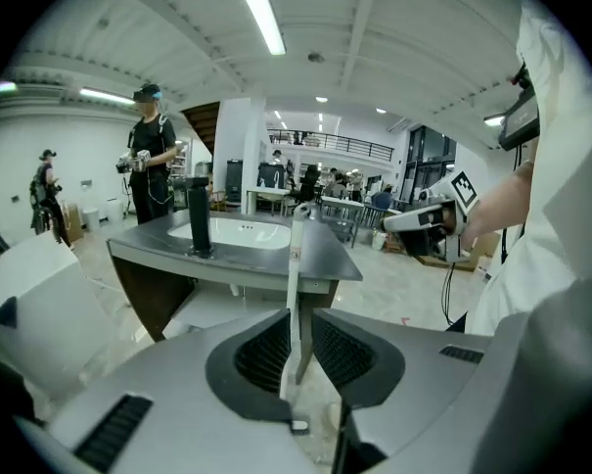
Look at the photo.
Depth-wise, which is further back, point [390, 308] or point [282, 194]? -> Point [282, 194]
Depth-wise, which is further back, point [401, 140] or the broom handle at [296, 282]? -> Point [401, 140]
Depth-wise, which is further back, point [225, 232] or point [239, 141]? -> Point [239, 141]
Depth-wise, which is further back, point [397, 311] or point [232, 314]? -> Point [397, 311]
